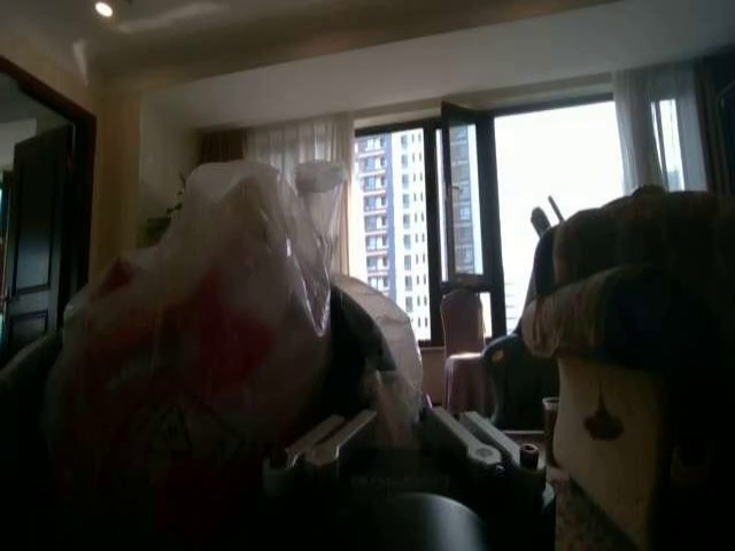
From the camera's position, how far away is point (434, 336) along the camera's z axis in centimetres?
374.8

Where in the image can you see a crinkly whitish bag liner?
(195, 344)

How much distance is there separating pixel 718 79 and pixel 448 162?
2.305 metres

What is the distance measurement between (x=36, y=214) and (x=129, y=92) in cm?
111.5

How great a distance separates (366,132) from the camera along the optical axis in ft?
13.455

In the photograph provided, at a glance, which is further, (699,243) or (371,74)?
(371,74)

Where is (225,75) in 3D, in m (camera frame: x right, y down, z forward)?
(-1.214, -1.316, 3.104)

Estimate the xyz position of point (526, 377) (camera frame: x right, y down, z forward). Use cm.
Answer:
(108.6, 48.5, 258.1)

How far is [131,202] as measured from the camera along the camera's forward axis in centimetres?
312.4

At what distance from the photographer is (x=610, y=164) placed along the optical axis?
11.759 feet

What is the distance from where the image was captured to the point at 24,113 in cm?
302.1

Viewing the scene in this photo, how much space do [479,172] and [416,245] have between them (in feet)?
2.786

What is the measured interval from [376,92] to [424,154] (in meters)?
0.759

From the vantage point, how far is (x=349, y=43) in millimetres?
2896

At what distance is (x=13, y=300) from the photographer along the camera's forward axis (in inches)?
125.87

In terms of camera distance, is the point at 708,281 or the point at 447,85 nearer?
the point at 708,281

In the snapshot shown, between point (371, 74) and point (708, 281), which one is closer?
point (708, 281)

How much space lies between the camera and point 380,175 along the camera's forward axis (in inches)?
152.31
